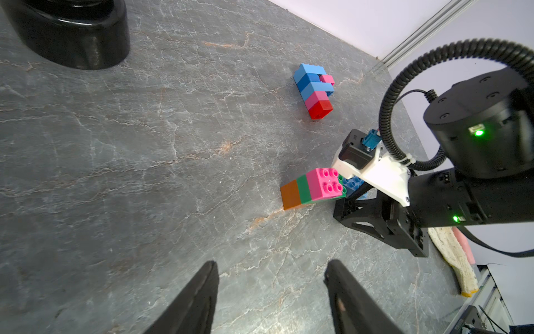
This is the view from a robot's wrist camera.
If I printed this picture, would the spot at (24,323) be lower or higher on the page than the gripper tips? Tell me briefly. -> In the picture, the spot at (24,323) appears lower than the gripper tips.
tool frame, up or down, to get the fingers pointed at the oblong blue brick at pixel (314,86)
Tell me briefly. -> You'd move up.
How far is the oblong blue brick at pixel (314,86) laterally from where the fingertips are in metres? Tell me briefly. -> About 0.085 m right.
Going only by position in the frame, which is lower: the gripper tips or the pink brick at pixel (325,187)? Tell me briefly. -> The gripper tips are lower in the frame.
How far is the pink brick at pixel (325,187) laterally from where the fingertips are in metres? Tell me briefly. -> About 0.061 m right.
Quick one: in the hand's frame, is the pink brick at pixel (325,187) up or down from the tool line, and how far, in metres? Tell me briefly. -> It's 0.025 m down in the gripper's frame.
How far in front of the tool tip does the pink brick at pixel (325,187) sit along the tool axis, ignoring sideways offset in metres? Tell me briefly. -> Close to 0.110 m.
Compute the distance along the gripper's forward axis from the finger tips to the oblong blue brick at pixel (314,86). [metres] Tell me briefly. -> Around 0.315 m forward.
